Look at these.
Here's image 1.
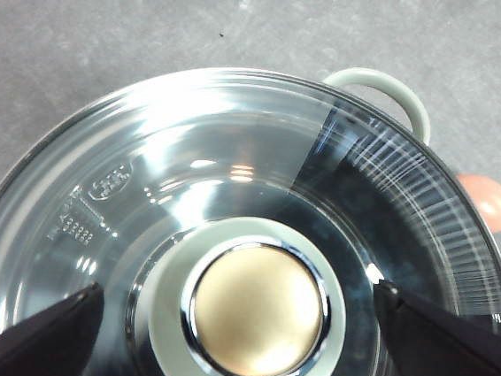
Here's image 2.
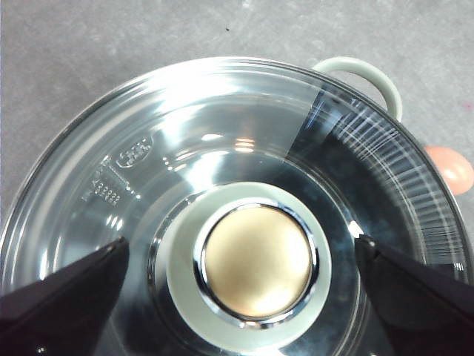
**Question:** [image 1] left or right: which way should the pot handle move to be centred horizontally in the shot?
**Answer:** left

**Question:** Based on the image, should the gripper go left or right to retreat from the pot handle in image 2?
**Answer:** left

